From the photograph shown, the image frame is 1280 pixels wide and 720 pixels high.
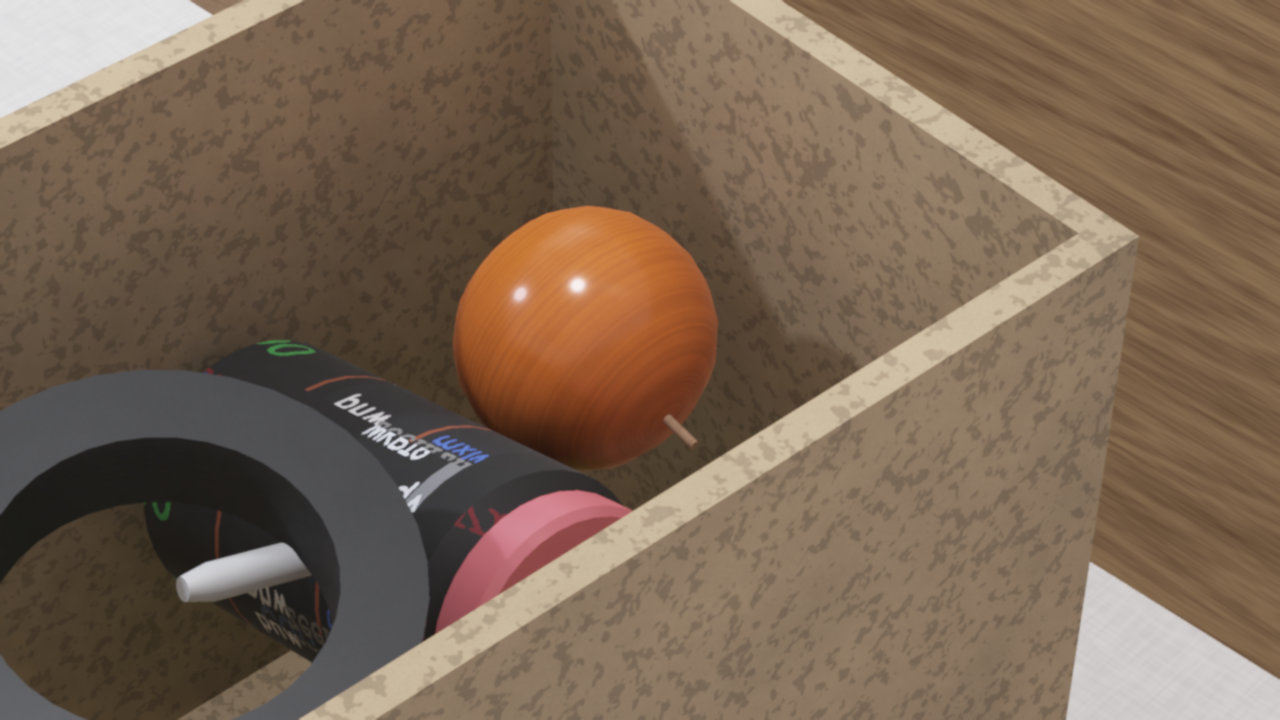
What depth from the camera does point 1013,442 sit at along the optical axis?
0.732 m

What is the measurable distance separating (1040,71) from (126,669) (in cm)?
55.1

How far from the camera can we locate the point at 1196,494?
1355 mm

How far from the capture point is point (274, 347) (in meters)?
0.819

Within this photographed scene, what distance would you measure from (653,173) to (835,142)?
8.1 cm

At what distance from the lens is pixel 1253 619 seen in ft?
4.494

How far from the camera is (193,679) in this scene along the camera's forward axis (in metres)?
0.894

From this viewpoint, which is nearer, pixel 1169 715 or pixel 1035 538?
pixel 1035 538

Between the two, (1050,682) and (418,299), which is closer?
(1050,682)

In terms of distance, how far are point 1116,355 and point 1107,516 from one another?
0.670 metres

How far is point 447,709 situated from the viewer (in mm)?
630

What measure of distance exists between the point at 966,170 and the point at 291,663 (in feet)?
0.906

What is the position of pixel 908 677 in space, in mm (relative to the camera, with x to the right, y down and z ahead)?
(63, 74, 757)

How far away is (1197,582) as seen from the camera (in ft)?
4.538

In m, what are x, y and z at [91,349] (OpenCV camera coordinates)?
(-0.134, -0.003, 0.795)

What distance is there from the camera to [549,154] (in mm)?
879
